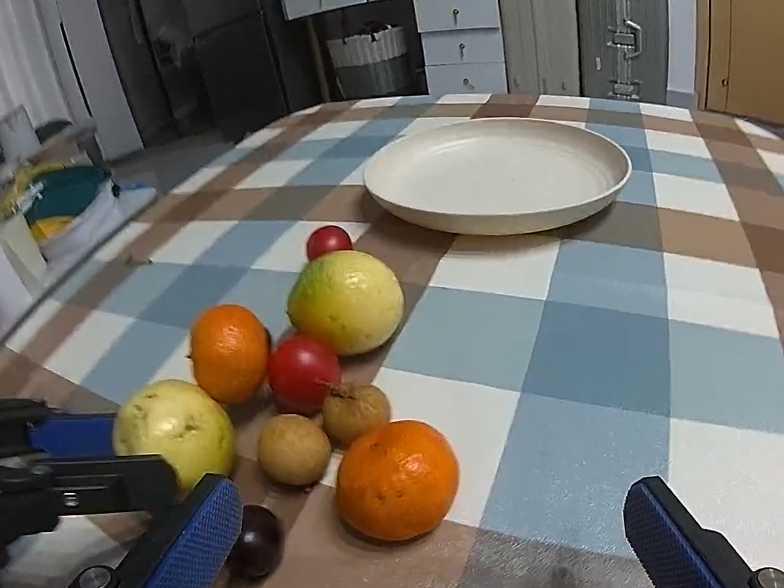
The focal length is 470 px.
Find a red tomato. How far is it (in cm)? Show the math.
Location: (305, 368)
Endpoints: (279, 402), (322, 344)
Apparent size = √((322 - 279)² + (402 - 344)²) = 72 px
Real size ≈ 3.1 cm
Depth = focal length × real size / apparent size = 470 × 3.1 / 72 = 20.2 cm
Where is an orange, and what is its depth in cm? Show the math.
Location: (399, 475)
Endpoints: (337, 480), (458, 480)
Apparent size = 458 - 337 = 121 px
Real size ≈ 3.8 cm
Depth = focal length × real size / apparent size = 470 × 3.8 / 121 = 14.8 cm
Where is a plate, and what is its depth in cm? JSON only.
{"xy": [484, 174], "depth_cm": 35.3}
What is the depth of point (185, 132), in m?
2.409
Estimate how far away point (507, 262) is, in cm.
26.7
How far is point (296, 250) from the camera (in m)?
0.310
